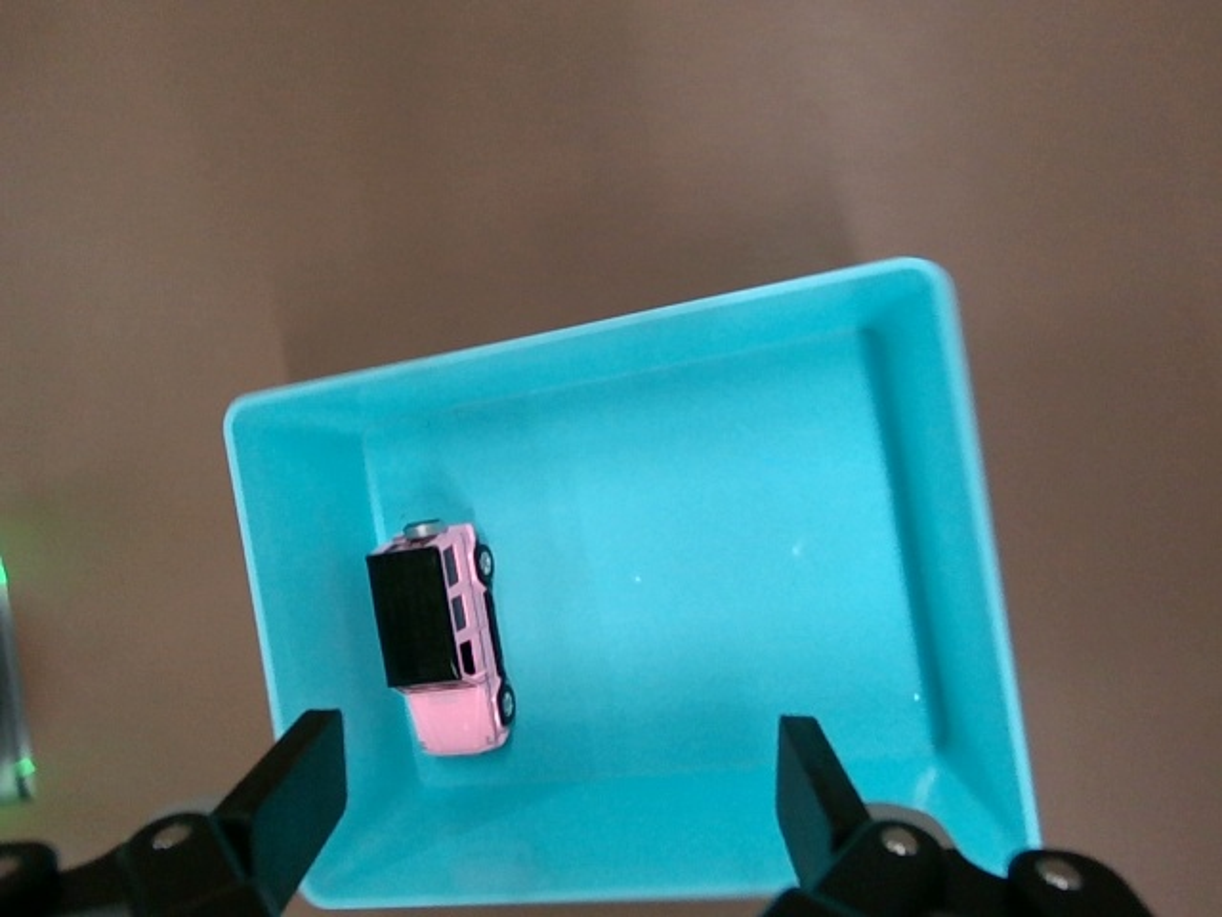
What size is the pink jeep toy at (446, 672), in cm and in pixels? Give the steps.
Physical size ≈ 12.8 cm
Endpoints: (423, 522), (460, 754)
Size in the image = √((460 − 423)² + (754 − 522)²) = 235 px
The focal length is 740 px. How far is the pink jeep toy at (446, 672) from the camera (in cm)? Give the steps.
Depth = focal length × physical size ÷ size in the image = 740 × 12.8 ÷ 235 = 40.3 cm
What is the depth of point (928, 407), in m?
0.31
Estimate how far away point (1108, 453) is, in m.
0.35
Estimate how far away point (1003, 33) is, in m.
0.36
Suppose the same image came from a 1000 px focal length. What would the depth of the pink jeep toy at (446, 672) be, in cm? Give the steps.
Depth = focal length × physical size ÷ size in the image = 1000 × 12.8 ÷ 235 = 54.5 cm
